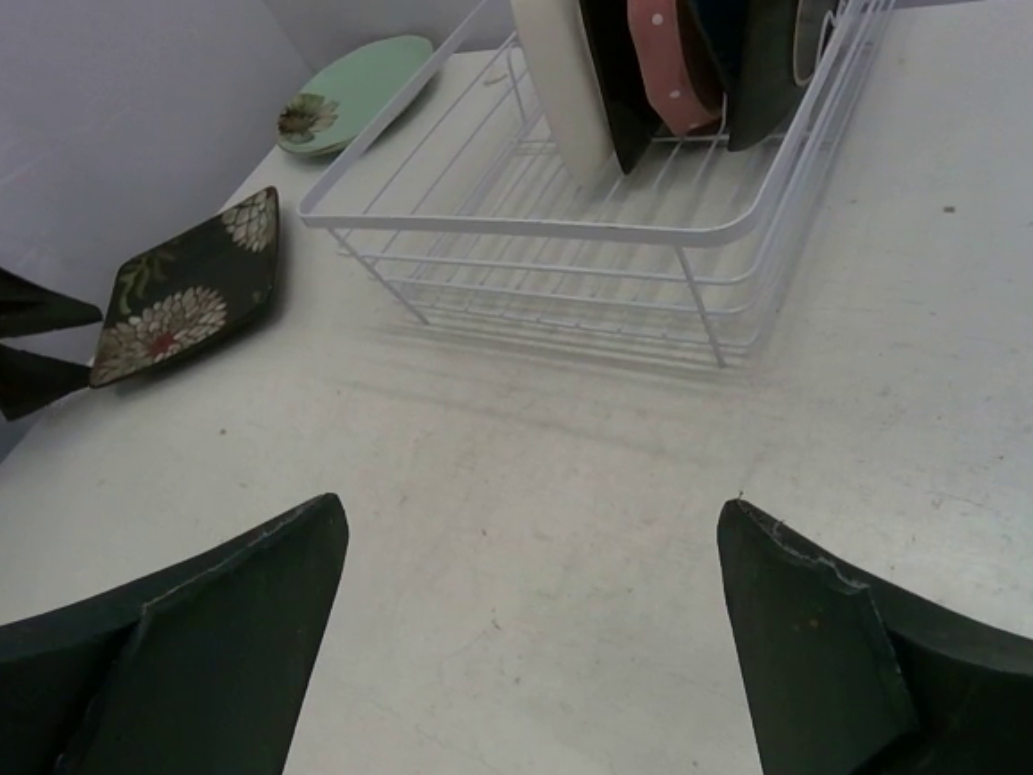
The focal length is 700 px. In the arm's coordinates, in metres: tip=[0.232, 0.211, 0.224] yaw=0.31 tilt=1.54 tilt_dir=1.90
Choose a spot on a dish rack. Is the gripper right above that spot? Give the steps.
Dish rack: pixel (520, 266)
Spot straight below the gripper: (718, 747)
Offset right in the picture ≈ -0.064 m
Offset up in the picture ≈ 0.241 m
Picture right, in the arm's axes = (cos(yaw), sin(yaw)) = (cos(0.31), sin(0.31)) = (0.952, 0.305)
Picture up, in the arm's axes = (-sin(yaw), cos(yaw)) = (-0.305, 0.952)
Move = offset right * picture right + offset up * picture up = -0.064 * (0.952, 0.305) + 0.241 * (-0.305, 0.952) = (-0.134, 0.210) m
New position = tip + move = (0.232, 0.211) + (-0.134, 0.210) = (0.098, 0.421) m
Length of the move = sqrt((-0.134)^2 + 0.210^2) = 0.249 m
Lined up (within 0.02 m)? 0.249 >= 0.02, so no
